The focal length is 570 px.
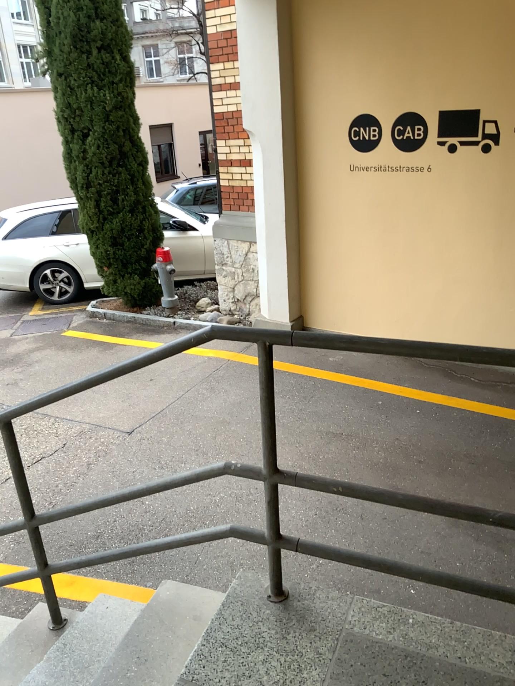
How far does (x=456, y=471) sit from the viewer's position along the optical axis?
3818 mm

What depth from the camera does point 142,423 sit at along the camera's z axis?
4762 millimetres

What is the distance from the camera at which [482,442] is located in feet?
13.5

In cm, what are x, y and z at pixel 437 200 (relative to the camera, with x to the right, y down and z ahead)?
(158, -118, 496)

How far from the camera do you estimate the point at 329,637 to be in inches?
66.9

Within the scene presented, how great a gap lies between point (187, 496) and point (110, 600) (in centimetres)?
154

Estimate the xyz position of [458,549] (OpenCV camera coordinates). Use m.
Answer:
(1.12, 1.18, 3.13)

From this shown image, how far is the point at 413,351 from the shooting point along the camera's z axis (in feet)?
4.38

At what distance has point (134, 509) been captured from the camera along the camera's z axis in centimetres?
358

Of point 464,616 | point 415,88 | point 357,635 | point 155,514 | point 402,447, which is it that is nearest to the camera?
point 357,635

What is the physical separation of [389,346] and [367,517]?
2.41m

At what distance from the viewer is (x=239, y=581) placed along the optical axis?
194 cm

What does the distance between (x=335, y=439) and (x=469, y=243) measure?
2.05 metres

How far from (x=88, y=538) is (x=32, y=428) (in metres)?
1.66

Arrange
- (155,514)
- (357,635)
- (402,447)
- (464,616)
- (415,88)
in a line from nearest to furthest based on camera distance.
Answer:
(357,635)
(464,616)
(155,514)
(402,447)
(415,88)

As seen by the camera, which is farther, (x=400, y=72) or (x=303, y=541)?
(x=400, y=72)

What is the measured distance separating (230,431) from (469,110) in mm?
3205

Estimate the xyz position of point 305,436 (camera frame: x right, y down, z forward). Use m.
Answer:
(0.39, 0.79, 4.43)

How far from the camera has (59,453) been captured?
14.3ft

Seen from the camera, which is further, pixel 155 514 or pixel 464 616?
pixel 155 514

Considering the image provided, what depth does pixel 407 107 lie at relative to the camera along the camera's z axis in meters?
4.86

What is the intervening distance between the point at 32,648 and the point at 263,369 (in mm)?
1566

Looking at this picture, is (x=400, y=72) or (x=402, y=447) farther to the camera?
(x=400, y=72)
